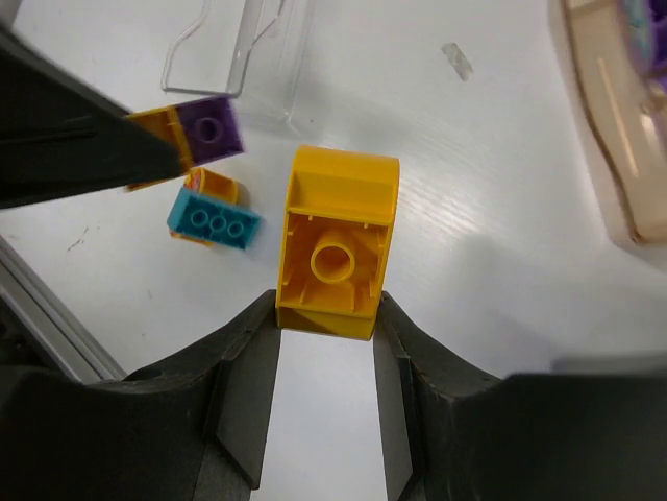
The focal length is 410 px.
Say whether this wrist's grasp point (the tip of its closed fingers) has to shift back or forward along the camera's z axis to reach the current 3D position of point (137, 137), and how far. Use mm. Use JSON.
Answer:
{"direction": "forward", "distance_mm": 25}

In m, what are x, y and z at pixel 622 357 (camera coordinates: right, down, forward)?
(0.164, 0.064, 0.237)

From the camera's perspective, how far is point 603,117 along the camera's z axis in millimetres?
246

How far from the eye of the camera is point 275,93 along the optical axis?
0.35 m

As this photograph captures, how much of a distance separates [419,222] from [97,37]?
1.371 feet

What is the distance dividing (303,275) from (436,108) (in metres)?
0.21

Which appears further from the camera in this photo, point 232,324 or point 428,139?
point 428,139

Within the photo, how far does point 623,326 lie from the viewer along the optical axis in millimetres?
238

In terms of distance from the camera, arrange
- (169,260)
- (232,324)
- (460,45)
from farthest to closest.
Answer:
(169,260) → (460,45) → (232,324)

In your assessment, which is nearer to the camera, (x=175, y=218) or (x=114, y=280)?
(x=175, y=218)

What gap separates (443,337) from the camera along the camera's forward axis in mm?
280

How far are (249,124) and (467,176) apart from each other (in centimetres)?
19.2

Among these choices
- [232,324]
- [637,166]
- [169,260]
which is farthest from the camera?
[169,260]

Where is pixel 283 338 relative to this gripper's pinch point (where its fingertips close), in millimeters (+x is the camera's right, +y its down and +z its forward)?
(-42, 55, 182)

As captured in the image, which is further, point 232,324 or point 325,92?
point 325,92

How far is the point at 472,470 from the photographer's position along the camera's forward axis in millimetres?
45

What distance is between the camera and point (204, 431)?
0.220 ft

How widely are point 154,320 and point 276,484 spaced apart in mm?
186

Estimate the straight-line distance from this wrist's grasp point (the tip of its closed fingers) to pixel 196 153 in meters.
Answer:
0.10

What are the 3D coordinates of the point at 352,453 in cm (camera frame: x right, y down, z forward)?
(0.7, 15.3, 30.2)

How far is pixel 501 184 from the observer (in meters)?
0.27

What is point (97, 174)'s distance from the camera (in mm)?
171

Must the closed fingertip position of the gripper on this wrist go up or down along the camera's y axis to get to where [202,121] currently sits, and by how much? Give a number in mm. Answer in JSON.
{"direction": "up", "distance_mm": 79}

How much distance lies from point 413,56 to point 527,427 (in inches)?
12.21

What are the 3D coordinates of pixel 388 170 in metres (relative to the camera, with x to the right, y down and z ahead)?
(0.013, -0.023, 0.121)

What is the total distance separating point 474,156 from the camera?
0.911ft

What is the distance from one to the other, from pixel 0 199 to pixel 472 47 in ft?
0.92
